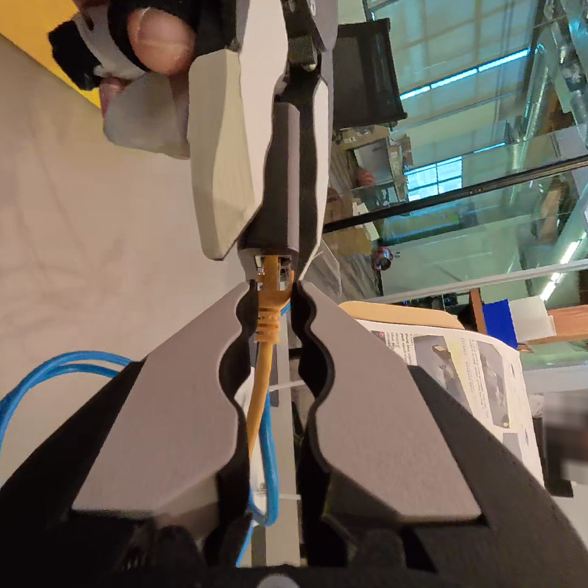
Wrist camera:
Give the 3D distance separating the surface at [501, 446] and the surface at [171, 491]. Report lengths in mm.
~60 mm
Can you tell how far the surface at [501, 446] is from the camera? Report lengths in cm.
~7.5 cm
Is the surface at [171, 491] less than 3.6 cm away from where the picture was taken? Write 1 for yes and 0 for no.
0
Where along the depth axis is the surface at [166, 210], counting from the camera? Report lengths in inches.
~19.7 in
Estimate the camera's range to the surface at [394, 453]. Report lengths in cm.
~7.2 cm
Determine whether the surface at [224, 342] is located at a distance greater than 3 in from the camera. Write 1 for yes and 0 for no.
1
